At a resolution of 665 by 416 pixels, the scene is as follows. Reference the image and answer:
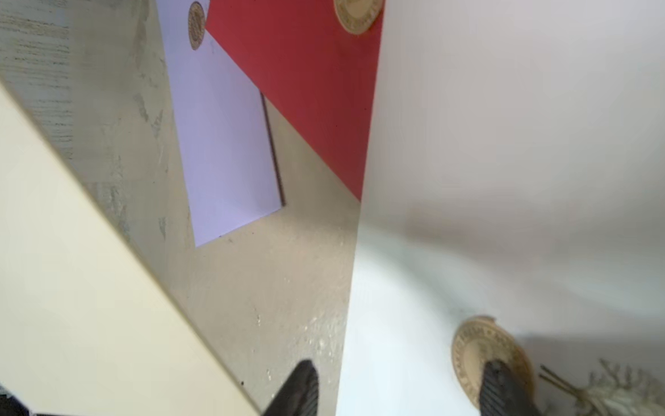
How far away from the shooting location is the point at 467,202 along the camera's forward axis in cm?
10.0

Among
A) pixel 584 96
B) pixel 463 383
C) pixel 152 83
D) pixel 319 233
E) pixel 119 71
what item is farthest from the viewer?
pixel 119 71

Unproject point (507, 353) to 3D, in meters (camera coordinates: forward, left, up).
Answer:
(0.097, -0.047, -0.035)

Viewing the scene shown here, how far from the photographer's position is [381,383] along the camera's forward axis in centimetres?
13.8

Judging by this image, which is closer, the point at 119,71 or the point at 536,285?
the point at 536,285

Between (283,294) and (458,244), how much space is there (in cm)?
10.5

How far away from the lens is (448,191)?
0.105m

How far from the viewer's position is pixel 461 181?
0.101m

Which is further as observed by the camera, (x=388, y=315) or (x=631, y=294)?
(x=388, y=315)

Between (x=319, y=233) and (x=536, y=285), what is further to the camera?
(x=319, y=233)

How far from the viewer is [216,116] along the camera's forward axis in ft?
0.736

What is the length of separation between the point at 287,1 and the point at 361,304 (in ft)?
0.387

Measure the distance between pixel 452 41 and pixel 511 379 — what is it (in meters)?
0.079

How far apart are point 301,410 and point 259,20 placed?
0.154 metres

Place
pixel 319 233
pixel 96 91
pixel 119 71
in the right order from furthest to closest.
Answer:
pixel 96 91, pixel 119 71, pixel 319 233

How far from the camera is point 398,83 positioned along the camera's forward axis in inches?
4.54

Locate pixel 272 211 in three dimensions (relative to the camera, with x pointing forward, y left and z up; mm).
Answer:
(187, 26, -1)

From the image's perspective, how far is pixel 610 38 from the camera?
0.213ft

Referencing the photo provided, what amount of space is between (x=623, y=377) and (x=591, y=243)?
28 millimetres

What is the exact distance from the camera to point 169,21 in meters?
0.267

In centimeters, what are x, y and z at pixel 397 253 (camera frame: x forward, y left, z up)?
(12.5, -2.2, -1.3)

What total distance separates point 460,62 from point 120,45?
1.202 feet

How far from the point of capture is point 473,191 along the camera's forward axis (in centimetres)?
9.8
